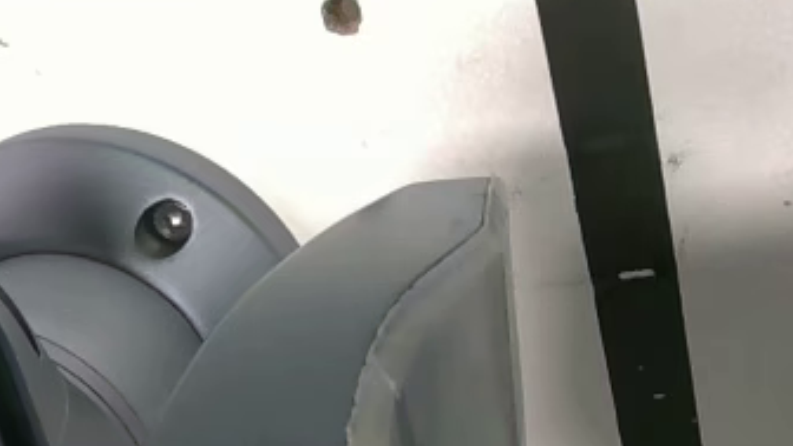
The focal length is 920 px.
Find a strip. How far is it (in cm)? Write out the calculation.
Position in the image: (621, 213)
Endpoints: (578, 213), (664, 199)
Apparent size = √((664 − 578)² + (213 − 199)²) = 87 px
Actual size ≈ 1.9 cm
Depth = focal length × actual size ÷ apparent size = 920 × 1.9 ÷ 87 = 20.1 cm
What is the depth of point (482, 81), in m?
0.197
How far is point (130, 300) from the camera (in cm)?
19.2
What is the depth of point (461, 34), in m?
0.193
